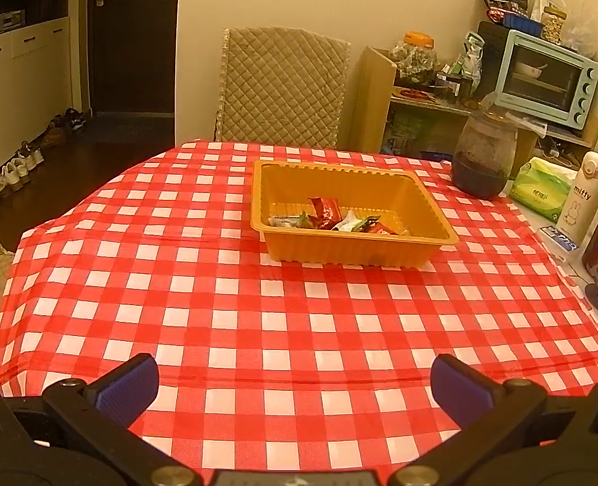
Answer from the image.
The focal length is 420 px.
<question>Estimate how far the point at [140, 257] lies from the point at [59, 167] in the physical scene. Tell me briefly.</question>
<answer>roughly 2.34 m</answer>
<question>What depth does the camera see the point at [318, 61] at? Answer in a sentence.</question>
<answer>It's roughly 1.35 m from the lens.</answer>
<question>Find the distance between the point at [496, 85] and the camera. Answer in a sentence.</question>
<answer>That's 1.31 m.</answer>
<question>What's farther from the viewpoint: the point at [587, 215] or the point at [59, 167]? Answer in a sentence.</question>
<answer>My answer is the point at [59, 167].</answer>
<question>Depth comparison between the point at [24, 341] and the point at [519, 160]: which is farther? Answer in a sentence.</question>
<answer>The point at [519, 160] sits farther back.</answer>
